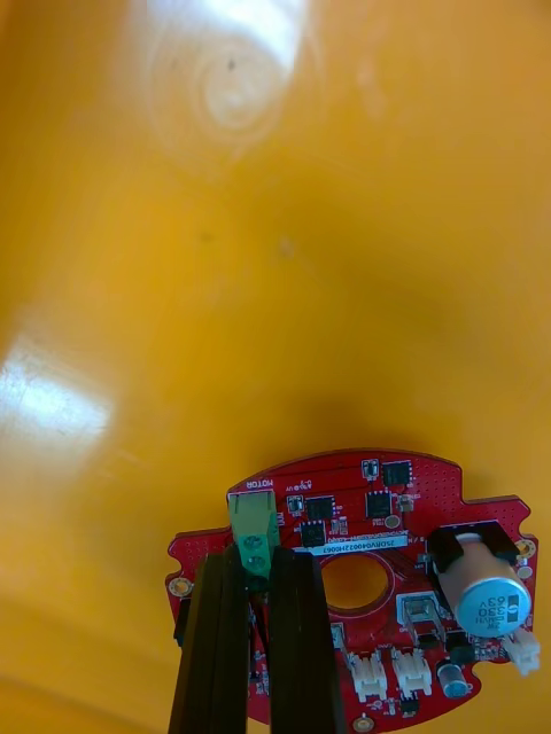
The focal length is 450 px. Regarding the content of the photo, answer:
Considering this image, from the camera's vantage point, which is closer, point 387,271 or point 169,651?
point 387,271

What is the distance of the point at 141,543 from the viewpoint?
0.452 ft

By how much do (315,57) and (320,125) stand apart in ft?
0.04

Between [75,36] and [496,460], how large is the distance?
0.14 metres

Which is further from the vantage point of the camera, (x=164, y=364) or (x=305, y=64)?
(x=164, y=364)

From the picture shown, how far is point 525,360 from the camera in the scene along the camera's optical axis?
11.2cm

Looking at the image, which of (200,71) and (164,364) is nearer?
(200,71)

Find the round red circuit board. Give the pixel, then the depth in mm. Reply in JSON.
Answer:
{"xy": [380, 533], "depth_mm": 112}

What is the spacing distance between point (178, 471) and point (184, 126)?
0.09m

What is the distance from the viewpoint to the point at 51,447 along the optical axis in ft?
0.41

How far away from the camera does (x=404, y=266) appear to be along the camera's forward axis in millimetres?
104

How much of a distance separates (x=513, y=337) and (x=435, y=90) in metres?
0.06

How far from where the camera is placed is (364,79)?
0.296 ft

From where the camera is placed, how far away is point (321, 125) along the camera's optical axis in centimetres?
9.4

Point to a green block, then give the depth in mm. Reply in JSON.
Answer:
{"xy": [254, 528], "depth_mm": 102}

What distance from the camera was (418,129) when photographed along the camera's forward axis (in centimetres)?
9.3

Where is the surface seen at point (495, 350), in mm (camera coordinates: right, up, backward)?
(57, 1, -111)

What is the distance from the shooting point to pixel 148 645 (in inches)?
6.13

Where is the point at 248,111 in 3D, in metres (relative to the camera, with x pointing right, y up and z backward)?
(-0.003, 0.051, -0.093)
